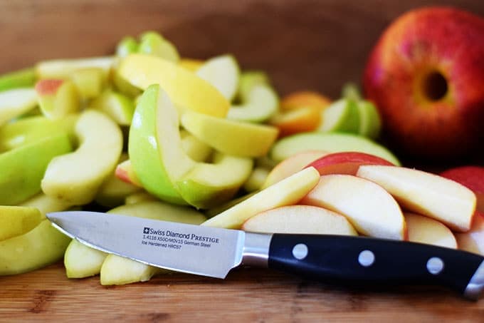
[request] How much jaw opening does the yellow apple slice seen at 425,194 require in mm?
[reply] I'd say 19 mm.
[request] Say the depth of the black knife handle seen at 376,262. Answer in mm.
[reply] Depth: 368 mm.
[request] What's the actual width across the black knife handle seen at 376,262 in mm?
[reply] Just about 19 mm.
